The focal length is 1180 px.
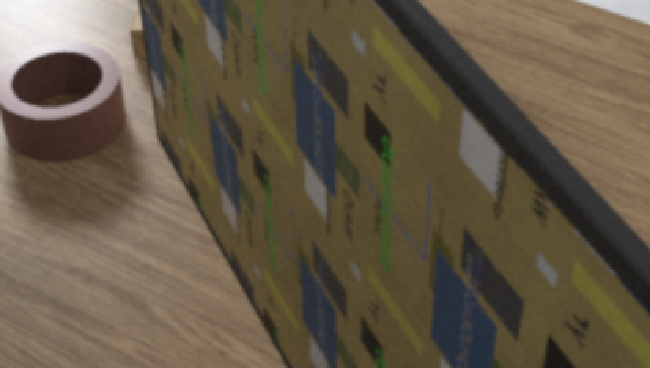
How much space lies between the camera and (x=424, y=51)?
36.8 centimetres

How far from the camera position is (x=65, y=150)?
0.988m

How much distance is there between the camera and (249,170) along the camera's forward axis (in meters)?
0.608

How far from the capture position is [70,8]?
1.156 metres

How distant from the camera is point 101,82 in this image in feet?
3.269

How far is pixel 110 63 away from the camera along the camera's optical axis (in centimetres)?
101.5

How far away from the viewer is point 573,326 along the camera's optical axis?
333 millimetres

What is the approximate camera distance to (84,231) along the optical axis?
0.937m

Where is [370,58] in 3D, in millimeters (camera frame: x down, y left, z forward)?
(-44, -16, 410)

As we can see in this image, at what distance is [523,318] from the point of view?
36.2cm
